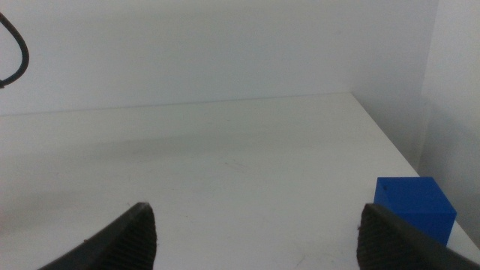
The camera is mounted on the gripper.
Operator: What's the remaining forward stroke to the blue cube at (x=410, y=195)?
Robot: Around 161 millimeters
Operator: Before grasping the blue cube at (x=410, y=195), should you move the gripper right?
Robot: Yes
